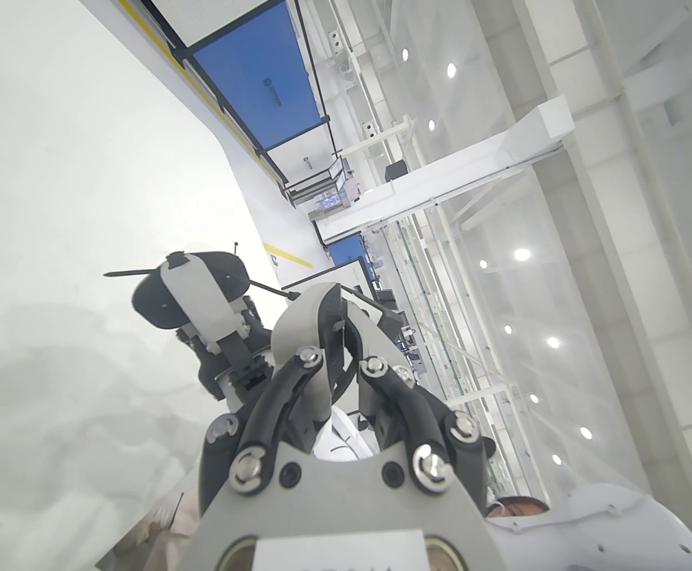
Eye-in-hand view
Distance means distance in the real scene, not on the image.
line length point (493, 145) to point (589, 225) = 1.39 metres
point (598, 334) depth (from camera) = 2.79 metres
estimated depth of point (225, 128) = 2.04 metres
